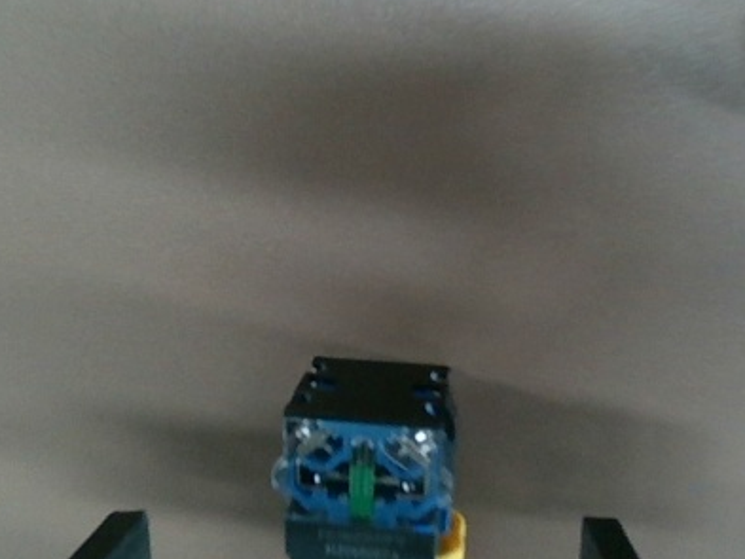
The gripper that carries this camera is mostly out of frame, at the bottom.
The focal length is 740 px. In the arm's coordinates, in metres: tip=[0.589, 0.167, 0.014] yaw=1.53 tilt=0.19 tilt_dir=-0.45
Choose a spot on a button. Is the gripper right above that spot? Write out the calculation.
Button: pixel (364, 520)
Where the gripper would land: (371, 533)
Gap right in the image ≈ 0.001 m
Gap up in the image ≈ 0.011 m
Image right, in the arm's axes = (cos(yaw), sin(yaw)) = (cos(1.53), sin(1.53)) = (0.041, 0.999)
Image up, in the arm's axes = (-sin(yaw), cos(yaw)) = (-0.999, 0.041)
Move = gap right × image right + gap up × image up = 0.001 × (0.041, 0.999) + 0.011 × (-0.999, 0.041) = (-0.011, 0.001) m
New position = tip + move = (0.589, 0.167) + (-0.011, 0.001) = (0.578, 0.168) m
Distance to move = √((-0.011)² + 0.001²) = 0.011 m
Lined up (within 0.02 m)? 0.011 < 0.02, so yes
